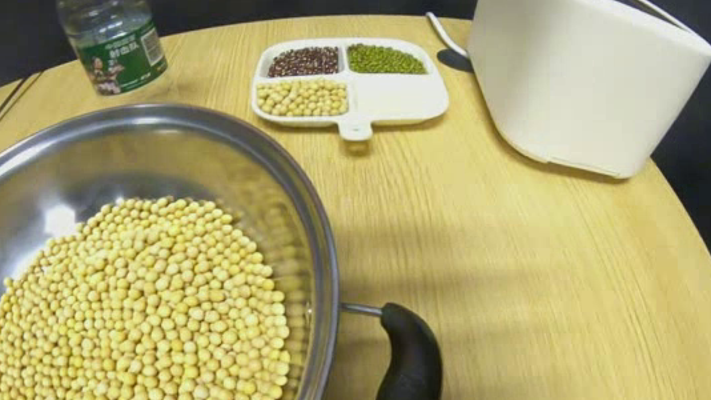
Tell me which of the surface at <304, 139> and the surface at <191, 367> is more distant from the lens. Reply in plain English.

The more distant is the surface at <304, 139>.

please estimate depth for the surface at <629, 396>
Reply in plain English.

Depth: 0.171 meters.

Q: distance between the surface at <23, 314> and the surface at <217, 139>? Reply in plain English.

~0.168 meters

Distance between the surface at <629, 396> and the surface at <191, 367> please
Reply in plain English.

Around 0.230 meters.

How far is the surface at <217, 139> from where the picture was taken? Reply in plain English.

Roughly 0.220 meters.

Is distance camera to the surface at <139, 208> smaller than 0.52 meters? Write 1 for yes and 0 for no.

1

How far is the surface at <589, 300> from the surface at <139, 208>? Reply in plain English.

I'd say 0.279 meters.

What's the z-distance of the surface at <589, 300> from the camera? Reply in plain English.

About 0.215 meters from the camera.

